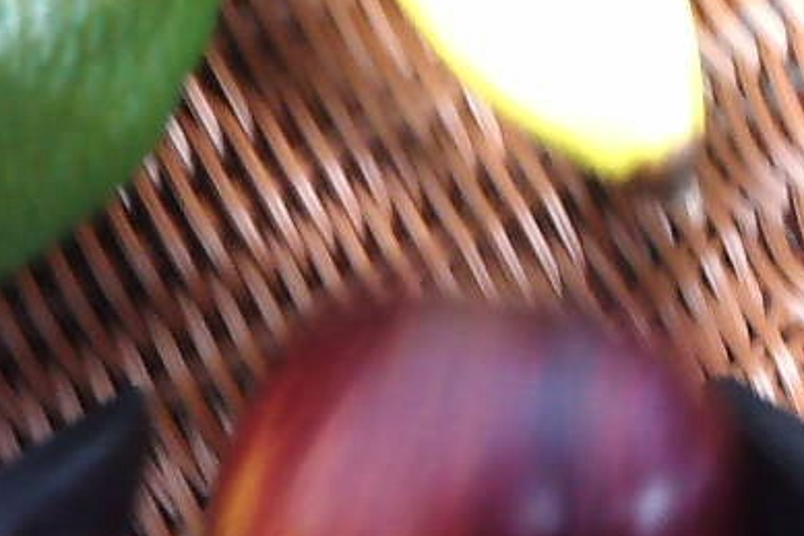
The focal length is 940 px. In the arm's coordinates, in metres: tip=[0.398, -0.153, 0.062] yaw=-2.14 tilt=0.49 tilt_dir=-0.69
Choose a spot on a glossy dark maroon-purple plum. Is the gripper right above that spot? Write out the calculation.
Glossy dark maroon-purple plum: pixel (470, 503)
Spot straight below the gripper: (442, 409)
Error right in the picture ~ 0.000 m
Error up in the picture ~ -0.004 m
Picture right, in the arm's axes = (cos(yaw), sin(yaw)) = (cos(-2.14), sin(-2.14)) = (-0.539, -0.842)
Picture up, in the arm's axes = (-sin(yaw), cos(yaw)) = (0.842, -0.539)
Move = error right * picture right + error up * picture up = 0.000 * (-0.539, -0.842) + (-0.004) * (0.842, -0.539) = (-0.003, 0.002) m
New position = tip + move = (0.398, -0.153) + (-0.003, 0.002) = (0.395, -0.151) m
Distance to move = sqrt((-0.003)**2 + 0.002**2) = 0.004 m
Lined up (within 0.02 m)? 0.004 < 0.02, so yes
